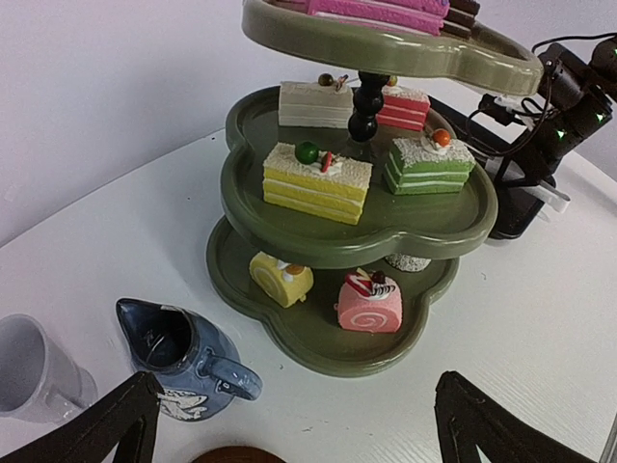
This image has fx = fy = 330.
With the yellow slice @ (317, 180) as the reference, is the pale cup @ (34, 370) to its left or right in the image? Left.
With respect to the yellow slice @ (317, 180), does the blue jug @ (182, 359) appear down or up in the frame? Down.
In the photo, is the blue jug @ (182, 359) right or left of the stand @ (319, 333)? Left.
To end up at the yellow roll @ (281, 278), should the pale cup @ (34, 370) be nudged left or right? Right.
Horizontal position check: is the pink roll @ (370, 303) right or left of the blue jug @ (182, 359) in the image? Right.
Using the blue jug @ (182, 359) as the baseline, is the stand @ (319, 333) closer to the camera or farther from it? Farther.
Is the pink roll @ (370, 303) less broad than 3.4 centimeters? Nope.
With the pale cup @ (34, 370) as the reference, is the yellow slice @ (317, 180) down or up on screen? Up.
